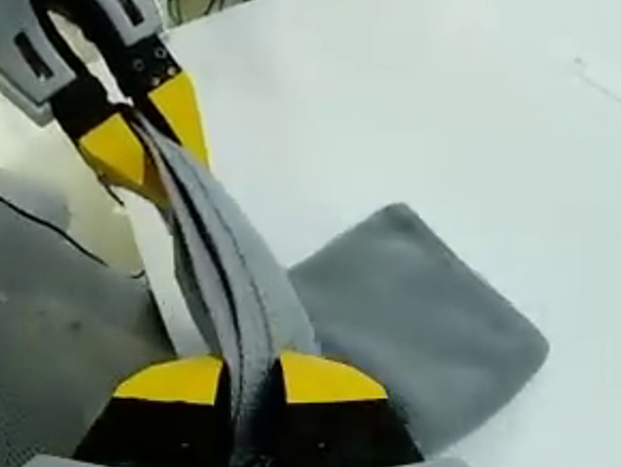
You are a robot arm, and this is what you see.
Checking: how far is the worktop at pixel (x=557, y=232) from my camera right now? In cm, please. 37.4
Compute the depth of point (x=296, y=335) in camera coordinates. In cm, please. 13.2
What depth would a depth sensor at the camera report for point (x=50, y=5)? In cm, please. 17.7
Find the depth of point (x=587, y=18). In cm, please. 60.1
